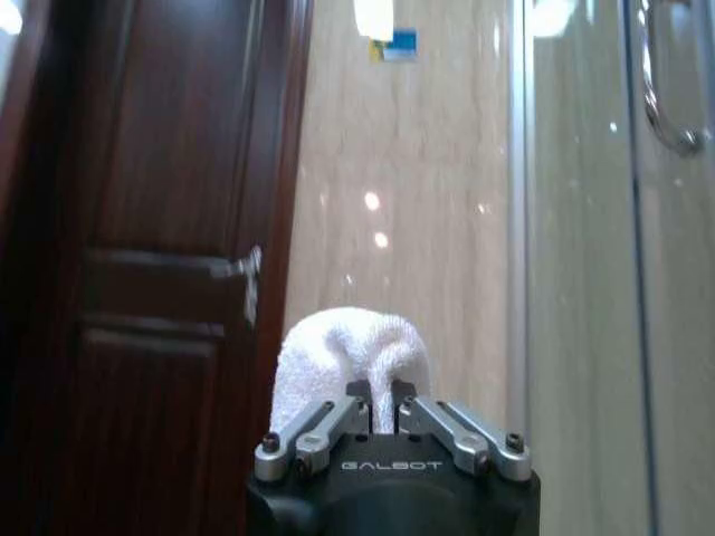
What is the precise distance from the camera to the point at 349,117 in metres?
0.91

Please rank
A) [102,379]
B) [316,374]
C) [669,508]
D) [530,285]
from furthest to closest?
1. [102,379]
2. [530,285]
3. [669,508]
4. [316,374]

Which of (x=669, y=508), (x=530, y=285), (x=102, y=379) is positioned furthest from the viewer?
(x=102, y=379)

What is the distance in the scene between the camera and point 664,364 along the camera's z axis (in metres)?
0.39

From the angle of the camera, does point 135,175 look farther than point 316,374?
Yes

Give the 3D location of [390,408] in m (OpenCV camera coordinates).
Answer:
(0.015, 0.053, 0.191)

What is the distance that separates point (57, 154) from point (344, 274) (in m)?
0.92

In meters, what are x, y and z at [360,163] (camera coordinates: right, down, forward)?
(-0.003, -0.207, 0.893)

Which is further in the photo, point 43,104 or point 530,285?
point 43,104

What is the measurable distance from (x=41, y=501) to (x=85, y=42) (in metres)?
1.00

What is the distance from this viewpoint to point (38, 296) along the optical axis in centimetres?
100.3

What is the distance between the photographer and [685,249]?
0.38 metres

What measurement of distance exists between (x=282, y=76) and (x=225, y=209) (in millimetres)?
315

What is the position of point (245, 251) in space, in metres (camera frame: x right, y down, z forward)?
(-0.318, -0.047, 0.983)

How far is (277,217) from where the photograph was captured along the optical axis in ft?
2.86

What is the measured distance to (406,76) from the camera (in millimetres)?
921

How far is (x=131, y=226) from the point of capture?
1.02 metres

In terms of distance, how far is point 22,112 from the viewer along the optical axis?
3.179 feet

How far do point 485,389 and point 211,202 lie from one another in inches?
31.73

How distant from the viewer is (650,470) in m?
0.39

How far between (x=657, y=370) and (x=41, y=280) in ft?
4.53

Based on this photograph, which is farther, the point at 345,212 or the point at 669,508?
the point at 345,212

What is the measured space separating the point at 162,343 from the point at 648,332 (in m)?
1.03
